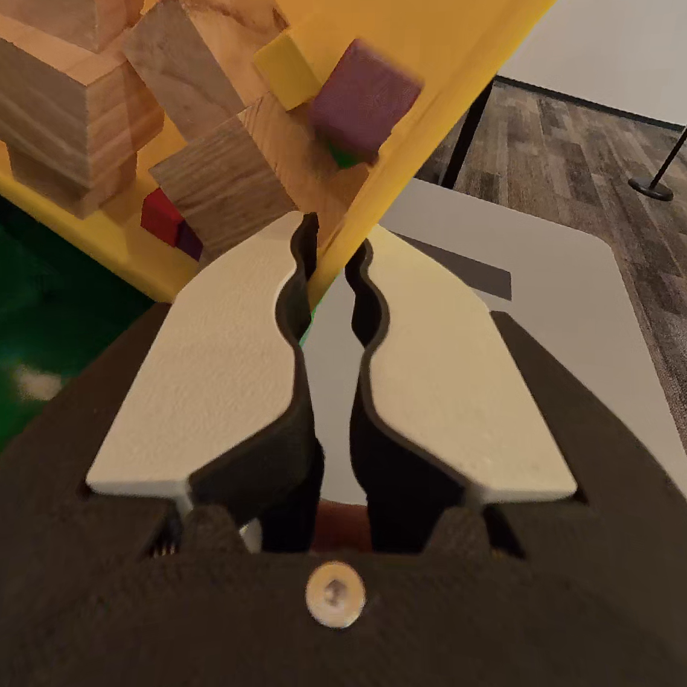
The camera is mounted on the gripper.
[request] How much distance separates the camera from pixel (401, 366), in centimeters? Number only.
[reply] 8.3
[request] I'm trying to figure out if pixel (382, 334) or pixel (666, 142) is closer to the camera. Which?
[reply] pixel (382, 334)
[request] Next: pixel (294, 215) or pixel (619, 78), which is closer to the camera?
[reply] pixel (294, 215)
